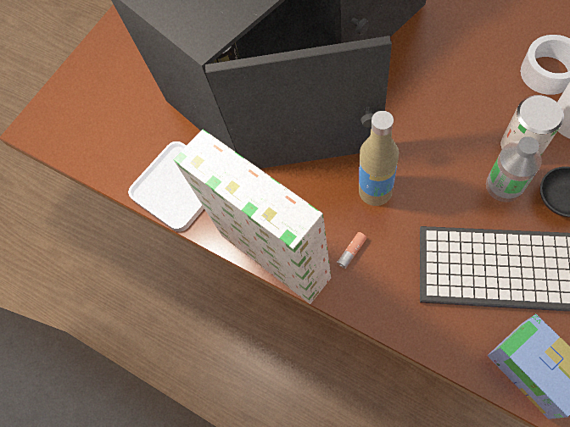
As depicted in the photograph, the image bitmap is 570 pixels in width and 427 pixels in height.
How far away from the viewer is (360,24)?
90.4 centimetres

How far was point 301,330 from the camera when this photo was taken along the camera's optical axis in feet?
5.087

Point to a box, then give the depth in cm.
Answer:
(259, 215), 65.2 cm

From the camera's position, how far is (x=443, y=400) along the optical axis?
1434 millimetres

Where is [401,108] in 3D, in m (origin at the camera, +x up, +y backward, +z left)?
(0.200, -1.015, -0.221)

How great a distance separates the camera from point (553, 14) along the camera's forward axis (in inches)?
41.72

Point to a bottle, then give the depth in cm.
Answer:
(514, 169), 82.8 cm

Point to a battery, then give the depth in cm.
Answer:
(351, 250), 89.9 cm

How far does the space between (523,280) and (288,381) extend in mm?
833

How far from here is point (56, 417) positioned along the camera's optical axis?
661 mm

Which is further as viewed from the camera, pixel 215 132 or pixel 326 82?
pixel 215 132

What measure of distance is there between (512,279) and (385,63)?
0.399 metres

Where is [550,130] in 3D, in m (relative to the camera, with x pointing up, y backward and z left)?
(0.132, -0.843, -0.422)

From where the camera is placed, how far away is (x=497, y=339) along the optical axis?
0.834 metres

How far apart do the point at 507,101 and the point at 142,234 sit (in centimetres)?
116.6

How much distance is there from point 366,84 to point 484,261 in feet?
1.140

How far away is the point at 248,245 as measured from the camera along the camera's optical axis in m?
0.837

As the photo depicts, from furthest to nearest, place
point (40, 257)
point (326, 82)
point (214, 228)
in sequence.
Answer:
point (40, 257), point (214, 228), point (326, 82)

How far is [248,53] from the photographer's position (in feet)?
3.588
